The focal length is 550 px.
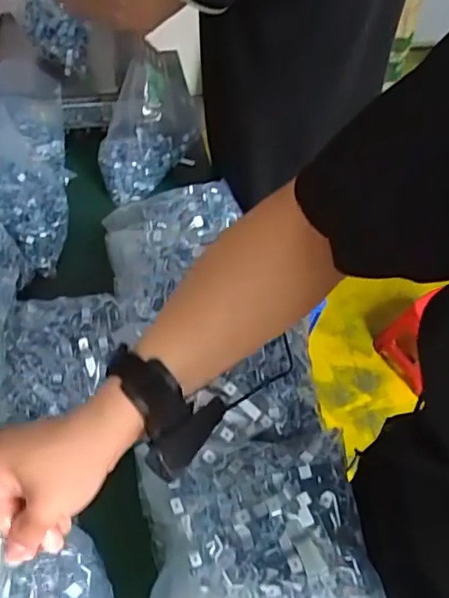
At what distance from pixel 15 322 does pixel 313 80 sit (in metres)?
0.516

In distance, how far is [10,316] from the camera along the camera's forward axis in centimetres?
69.4

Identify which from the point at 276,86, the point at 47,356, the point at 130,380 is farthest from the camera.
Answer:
the point at 276,86

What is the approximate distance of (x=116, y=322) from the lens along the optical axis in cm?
69.0

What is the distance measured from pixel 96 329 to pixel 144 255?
11.5 cm

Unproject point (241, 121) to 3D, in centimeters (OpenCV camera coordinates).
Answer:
(2.1, -26.7, 87.9)

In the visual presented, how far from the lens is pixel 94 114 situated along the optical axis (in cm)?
106.3

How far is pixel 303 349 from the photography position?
0.597m

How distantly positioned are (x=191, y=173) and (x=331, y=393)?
2.833 ft

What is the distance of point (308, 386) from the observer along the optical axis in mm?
571

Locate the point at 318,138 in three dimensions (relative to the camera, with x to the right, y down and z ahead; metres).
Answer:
(0.140, -0.240, 0.889)

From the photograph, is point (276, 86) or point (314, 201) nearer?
point (314, 201)

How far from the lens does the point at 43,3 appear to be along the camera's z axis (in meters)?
0.995

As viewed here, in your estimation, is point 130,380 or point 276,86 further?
point 276,86

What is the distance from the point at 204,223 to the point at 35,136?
36.0 cm

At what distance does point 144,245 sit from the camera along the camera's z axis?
714mm

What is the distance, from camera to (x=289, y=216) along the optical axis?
0.417 meters

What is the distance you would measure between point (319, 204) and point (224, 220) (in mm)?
402

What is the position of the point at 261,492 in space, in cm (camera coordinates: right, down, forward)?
(3.2, 17.7, 48.2)

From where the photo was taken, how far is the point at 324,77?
2.604ft

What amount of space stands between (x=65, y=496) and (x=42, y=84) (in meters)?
0.797

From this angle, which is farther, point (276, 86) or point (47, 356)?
point (276, 86)

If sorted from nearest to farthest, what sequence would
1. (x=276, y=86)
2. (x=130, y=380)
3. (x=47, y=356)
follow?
(x=130, y=380)
(x=47, y=356)
(x=276, y=86)
